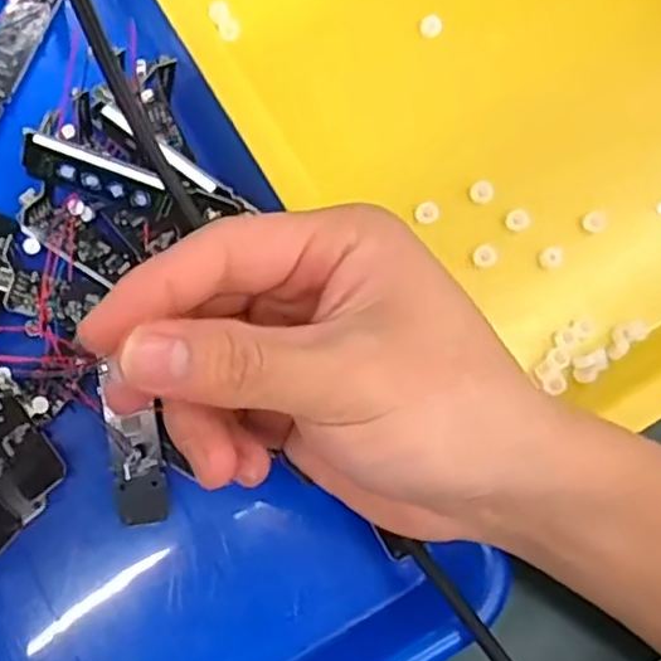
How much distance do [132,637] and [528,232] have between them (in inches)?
8.81

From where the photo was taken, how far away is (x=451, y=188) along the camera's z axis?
33.5 centimetres

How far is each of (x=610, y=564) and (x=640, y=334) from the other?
0.406 ft

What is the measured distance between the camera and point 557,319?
0.331 metres

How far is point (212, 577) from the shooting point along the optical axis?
0.274 meters

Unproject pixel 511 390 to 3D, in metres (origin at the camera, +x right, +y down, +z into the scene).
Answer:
(0.045, 0.016, 0.204)

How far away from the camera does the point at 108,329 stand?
0.177 metres

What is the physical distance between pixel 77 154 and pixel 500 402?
164 mm

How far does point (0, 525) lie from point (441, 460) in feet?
0.545

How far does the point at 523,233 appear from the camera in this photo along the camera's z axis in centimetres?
33.1

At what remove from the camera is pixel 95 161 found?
26.0 cm

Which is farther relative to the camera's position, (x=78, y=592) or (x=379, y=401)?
(x=78, y=592)

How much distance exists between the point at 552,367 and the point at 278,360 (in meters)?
0.173

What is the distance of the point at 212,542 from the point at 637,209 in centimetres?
22.9

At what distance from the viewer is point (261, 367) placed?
18.0 cm

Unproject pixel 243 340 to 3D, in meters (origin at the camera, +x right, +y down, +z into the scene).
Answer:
(-0.022, 0.003, 0.181)

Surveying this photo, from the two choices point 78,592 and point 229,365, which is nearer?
point 229,365

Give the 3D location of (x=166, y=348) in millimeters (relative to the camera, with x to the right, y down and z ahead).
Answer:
(-39, 5, 174)

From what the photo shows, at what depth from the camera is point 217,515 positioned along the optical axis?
0.278 metres

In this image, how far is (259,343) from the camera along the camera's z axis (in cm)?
18.1
